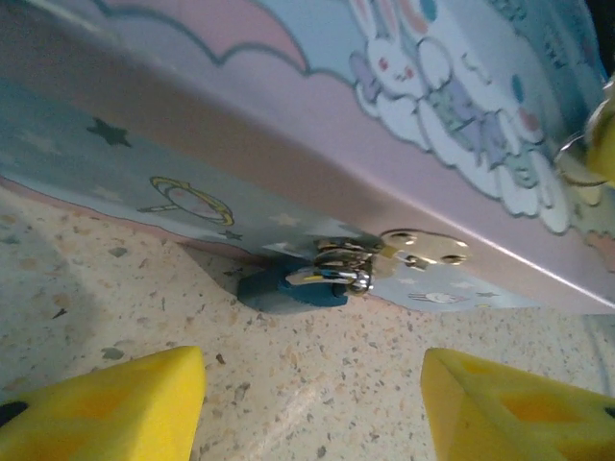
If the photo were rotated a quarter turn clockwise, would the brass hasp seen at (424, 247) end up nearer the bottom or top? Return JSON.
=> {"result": "bottom"}
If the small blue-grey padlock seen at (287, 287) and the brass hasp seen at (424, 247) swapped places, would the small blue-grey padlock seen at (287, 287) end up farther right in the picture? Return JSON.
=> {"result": "yes"}
